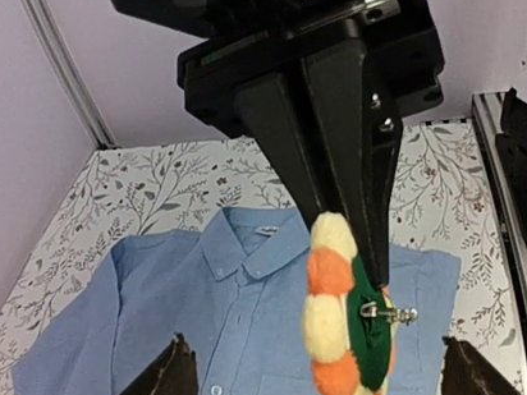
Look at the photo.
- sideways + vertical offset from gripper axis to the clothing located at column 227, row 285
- Left: 11.0 centimeters and down: 28.0 centimeters.
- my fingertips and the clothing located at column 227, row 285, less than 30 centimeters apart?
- No.
